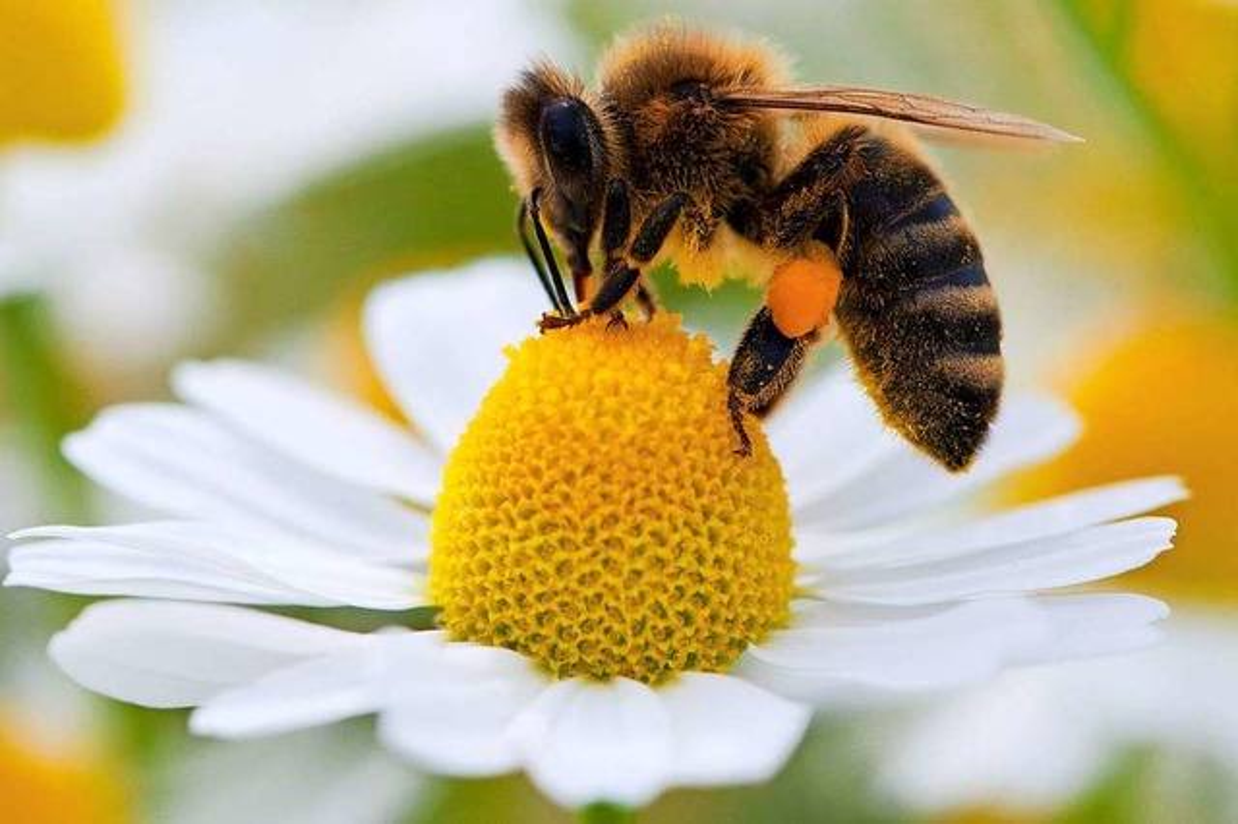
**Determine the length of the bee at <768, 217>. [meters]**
0.012 m

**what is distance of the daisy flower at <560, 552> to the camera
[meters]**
0.065 m

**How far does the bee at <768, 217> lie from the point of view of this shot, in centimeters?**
6.9 cm

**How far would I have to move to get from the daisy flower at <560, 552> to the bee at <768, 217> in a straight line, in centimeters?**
1.0 cm

